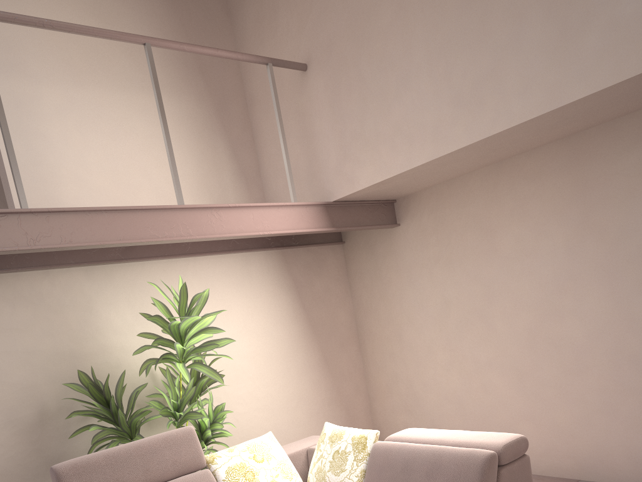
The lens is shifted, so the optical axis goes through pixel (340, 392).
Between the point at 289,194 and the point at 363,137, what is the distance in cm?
92

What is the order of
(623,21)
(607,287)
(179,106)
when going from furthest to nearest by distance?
(179,106) > (607,287) > (623,21)

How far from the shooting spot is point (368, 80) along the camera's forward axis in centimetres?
368

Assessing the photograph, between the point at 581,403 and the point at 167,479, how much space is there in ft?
8.84

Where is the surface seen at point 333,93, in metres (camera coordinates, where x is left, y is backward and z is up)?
(0.04, -3.93, 2.07)

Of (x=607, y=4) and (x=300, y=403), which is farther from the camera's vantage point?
(x=300, y=403)

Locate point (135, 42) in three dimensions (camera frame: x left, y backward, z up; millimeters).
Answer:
(1186, -3287, 2026)

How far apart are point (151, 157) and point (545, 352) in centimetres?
316

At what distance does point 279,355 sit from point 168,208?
1662mm

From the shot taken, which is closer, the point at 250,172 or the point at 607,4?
the point at 607,4

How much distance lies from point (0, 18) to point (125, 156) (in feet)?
4.01

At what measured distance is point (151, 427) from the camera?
405 centimetres

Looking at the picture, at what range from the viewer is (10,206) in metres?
3.65

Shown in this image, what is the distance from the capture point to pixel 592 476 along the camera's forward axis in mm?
3883

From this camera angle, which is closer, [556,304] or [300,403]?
[556,304]

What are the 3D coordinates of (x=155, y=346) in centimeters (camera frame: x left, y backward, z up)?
(116, -358, 29)

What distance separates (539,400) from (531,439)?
32 cm

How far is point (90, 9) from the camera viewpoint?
389 cm

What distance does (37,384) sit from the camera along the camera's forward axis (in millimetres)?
3582

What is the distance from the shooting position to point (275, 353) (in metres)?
4.74

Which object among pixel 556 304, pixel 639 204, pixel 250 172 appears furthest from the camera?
pixel 250 172

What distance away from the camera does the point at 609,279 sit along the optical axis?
3.50 m

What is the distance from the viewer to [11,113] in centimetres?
358
